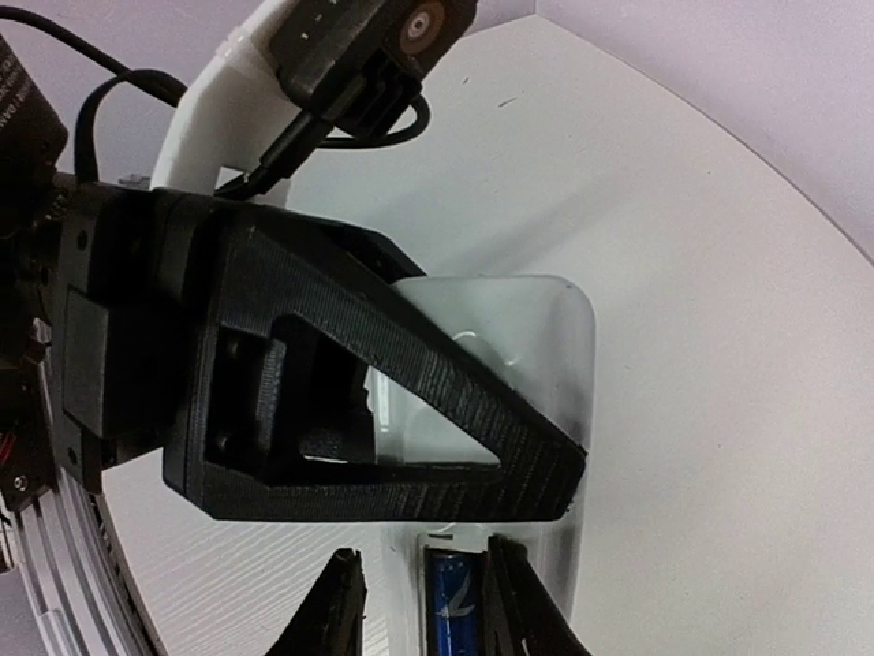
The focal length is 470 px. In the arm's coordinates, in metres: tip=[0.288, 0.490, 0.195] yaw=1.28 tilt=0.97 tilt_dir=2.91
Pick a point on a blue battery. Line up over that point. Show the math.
Blue battery: at (454, 577)
Where the gripper would land: (426, 568)
Gap right in the image ≈ 0.007 m
Gap up in the image ≈ -0.002 m
Image right, in the arm's axes = (cos(yaw), sin(yaw)) = (cos(1.28), sin(1.28)) = (0.287, 0.958)
Image up, in the arm's axes = (-sin(yaw), cos(yaw)) = (-0.958, 0.287)
Move = gap right * image right + gap up * image up = 0.007 * (0.287, 0.958) + (-0.002) * (-0.958, 0.287) = (0.004, 0.006) m
Target = tip + move = (0.288, 0.490) + (0.004, 0.006) = (0.292, 0.496) m
Distance to move = sqrt(0.004^2 + 0.006^2) = 0.007 m
Lined up before the move (within 0.02 m)? 0.007 < 0.02, so yes
